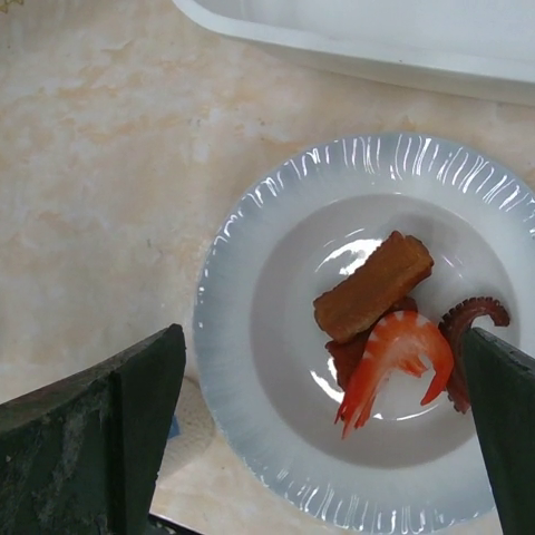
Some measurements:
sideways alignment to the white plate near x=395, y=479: 3.6 centimeters to the right
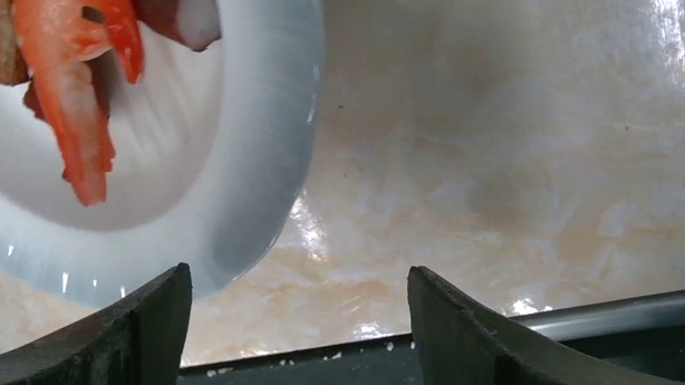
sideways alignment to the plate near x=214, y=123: 2.5 centimeters to the left
